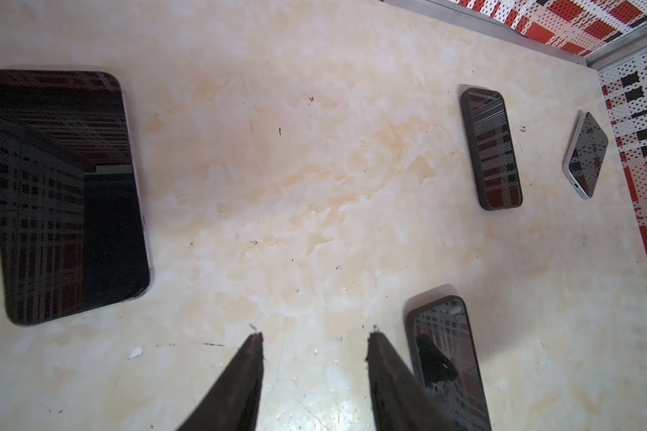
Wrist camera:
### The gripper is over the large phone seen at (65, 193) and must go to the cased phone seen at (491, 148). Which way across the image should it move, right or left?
right

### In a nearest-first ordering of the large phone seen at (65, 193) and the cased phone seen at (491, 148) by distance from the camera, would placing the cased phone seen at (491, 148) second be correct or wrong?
correct

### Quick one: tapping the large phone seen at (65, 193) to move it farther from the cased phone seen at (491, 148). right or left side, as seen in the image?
right

